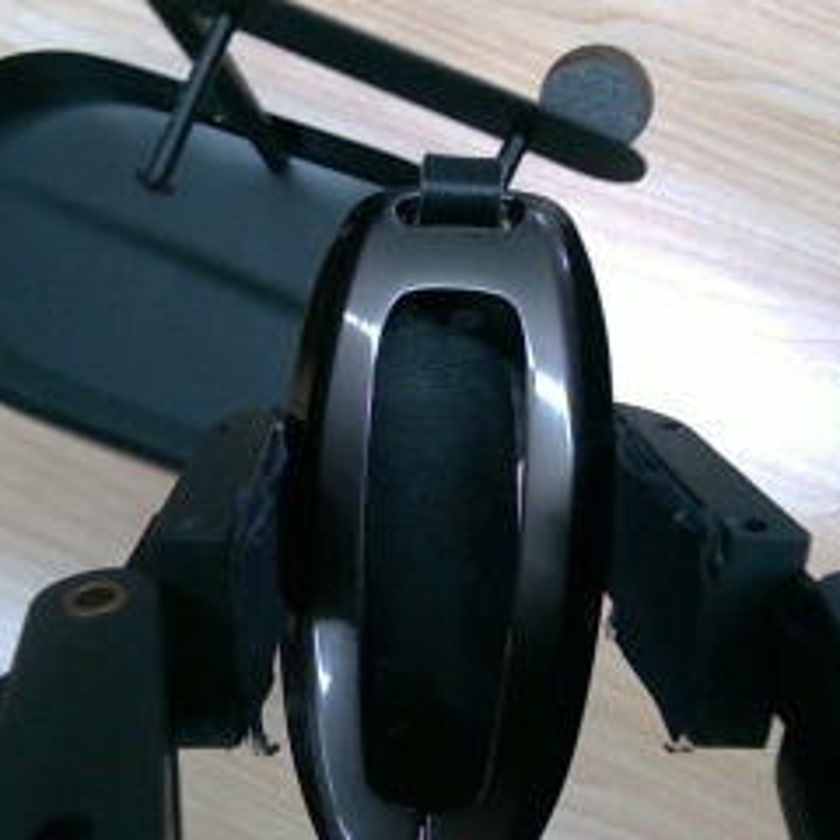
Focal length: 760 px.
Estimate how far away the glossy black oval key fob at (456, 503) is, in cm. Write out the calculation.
True size ≈ 3.8 cm
Opposite edges: (294, 499), (605, 508)
Size in the image = √((605 − 294)² + (508 − 499)²) = 311 px
Depth = focal length × true size / size in the image = 760 × 3.8 / 311 = 9.3 cm
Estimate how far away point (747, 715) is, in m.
0.076
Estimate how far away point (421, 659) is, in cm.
9.4
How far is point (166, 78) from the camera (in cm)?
34.0
